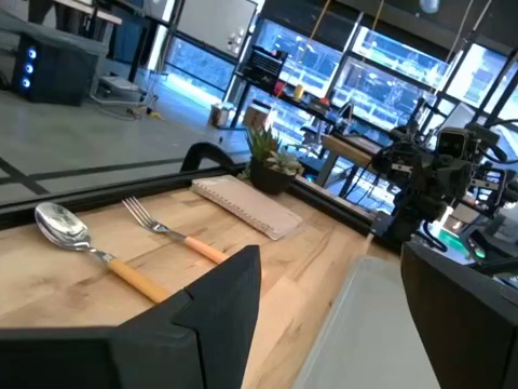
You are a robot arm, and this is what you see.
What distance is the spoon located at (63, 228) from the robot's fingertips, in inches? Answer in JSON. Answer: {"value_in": 13.4}
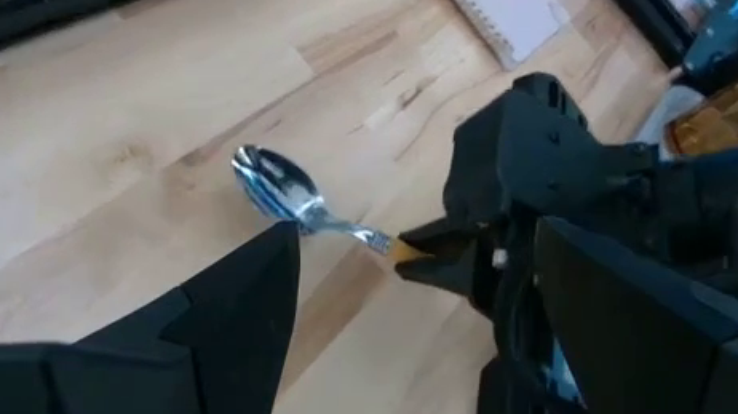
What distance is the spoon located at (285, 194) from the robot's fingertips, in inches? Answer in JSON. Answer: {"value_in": 7.4}
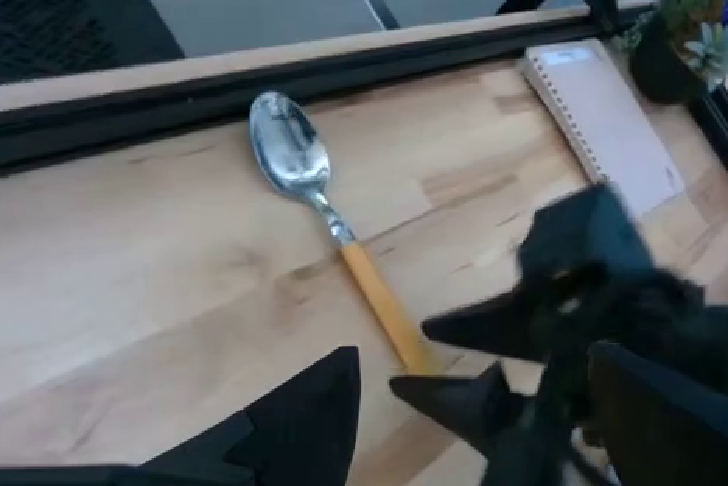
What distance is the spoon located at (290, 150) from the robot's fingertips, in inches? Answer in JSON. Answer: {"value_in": 8.8}
